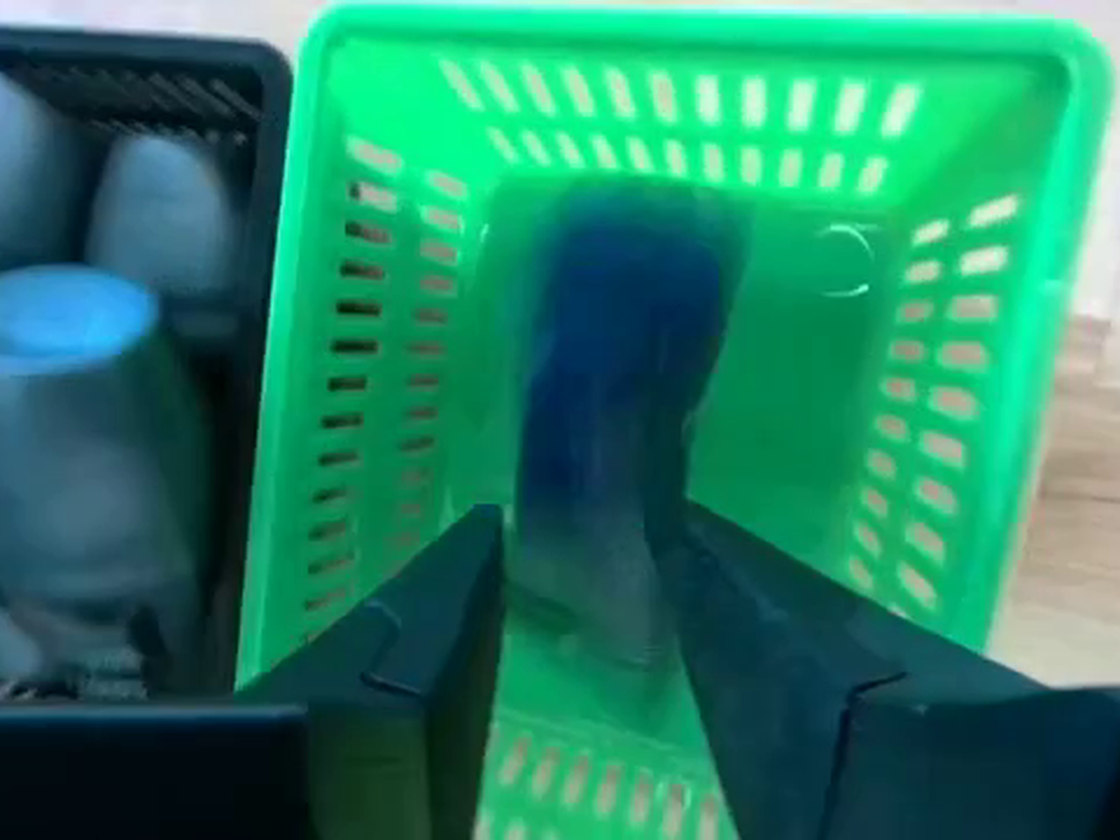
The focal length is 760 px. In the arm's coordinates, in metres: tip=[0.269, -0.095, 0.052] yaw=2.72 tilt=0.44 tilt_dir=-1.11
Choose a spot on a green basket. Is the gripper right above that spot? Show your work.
Green basket: pixel (897, 131)
Spot straight below the gripper: (643, 510)
Error right in the picture ≈ 0.040 m
Error up in the picture ≈ 0.063 m
Picture right, in the arm's axes = (cos(yaw), sin(yaw)) = (cos(2.72), sin(2.72)) = (-0.912, 0.409)
Picture up, in the arm's axes = (-sin(yaw), cos(yaw)) = (-0.409, -0.912)
Move = error right · picture right + error up · picture up = 0.040 · (-0.912, 0.409) + 0.063 · (-0.409, -0.912) = (-0.062, -0.041) m
New position = tip + move = (0.269, -0.095) + (-0.062, -0.041) = (0.207, -0.136) m
Length of the move = √((-0.062)² + (-0.041)²) = 0.074 m
Lined up (within 0.02 m)? 0.074 ≥ 0.02, so no
